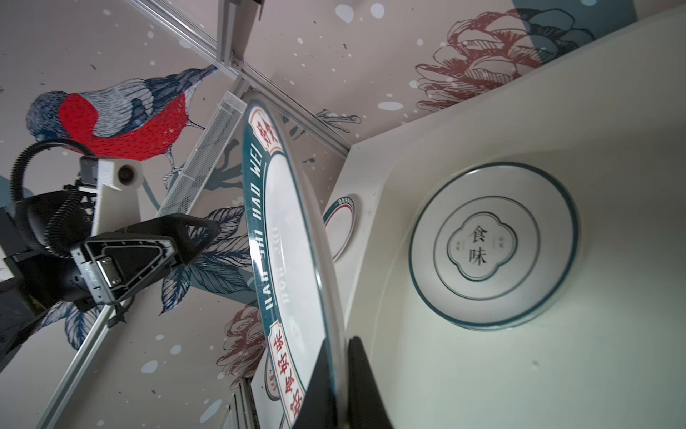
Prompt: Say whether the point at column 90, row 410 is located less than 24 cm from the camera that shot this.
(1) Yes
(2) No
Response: 2

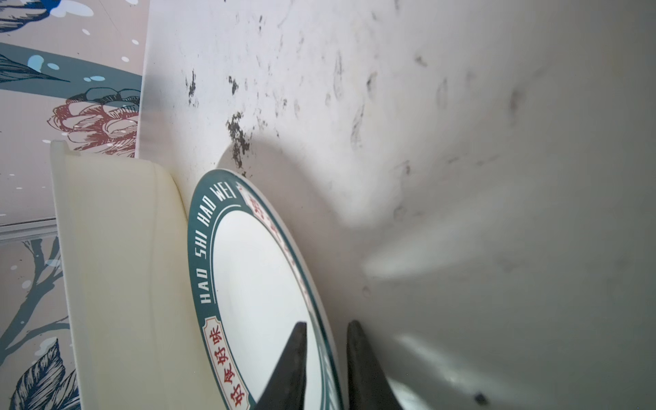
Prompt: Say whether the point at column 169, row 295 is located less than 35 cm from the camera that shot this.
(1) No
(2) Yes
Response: 2

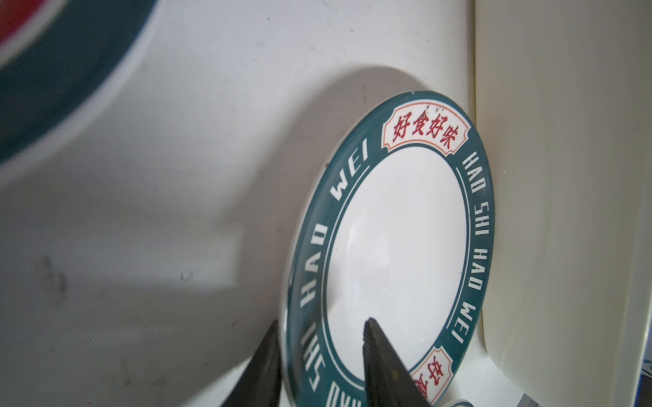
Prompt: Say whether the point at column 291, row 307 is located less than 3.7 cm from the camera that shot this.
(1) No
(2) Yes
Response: 1

